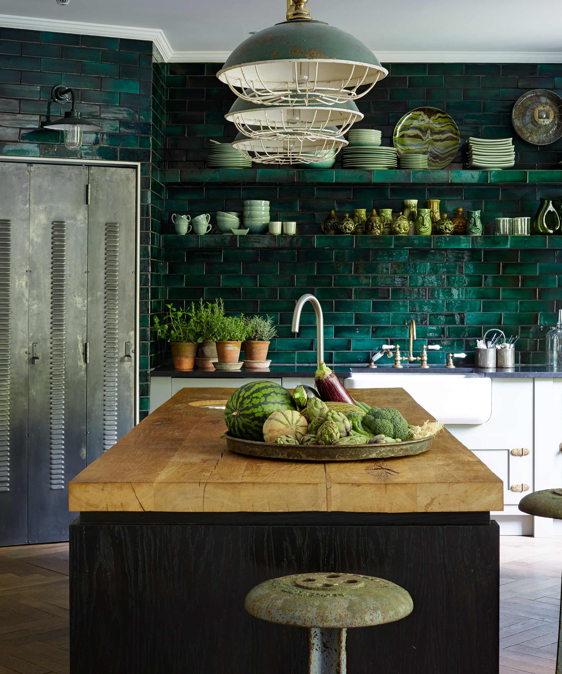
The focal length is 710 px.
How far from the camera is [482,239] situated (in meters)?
4.74

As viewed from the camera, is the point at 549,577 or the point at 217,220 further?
the point at 217,220

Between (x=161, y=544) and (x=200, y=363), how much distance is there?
3158 millimetres

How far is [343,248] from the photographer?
4898 mm

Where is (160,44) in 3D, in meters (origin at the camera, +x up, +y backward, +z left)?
(1.90, -4.60, 0.78)

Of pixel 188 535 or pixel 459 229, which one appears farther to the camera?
pixel 459 229

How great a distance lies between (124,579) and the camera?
1592 mm

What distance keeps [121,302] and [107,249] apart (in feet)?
1.09

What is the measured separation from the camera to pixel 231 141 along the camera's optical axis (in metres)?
5.01

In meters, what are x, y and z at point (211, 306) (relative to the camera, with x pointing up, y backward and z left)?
(0.22, -5.00, 0.49)

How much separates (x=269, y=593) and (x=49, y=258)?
10.8 ft

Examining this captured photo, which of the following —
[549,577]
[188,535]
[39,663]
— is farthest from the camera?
[549,577]

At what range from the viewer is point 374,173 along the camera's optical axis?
4746mm

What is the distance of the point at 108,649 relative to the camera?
62.9 inches

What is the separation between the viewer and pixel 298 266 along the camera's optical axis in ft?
16.5

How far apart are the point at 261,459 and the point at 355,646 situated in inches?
19.1

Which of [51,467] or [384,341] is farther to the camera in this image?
[384,341]

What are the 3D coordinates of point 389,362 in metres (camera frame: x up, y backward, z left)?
(-0.18, -5.04, -0.77)

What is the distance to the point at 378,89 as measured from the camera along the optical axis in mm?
5055

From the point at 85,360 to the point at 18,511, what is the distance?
0.98 meters

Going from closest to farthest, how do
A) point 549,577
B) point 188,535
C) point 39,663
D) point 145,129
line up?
point 188,535 < point 39,663 < point 549,577 < point 145,129

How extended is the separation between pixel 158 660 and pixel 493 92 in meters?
4.58

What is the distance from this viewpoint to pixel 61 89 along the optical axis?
168 inches
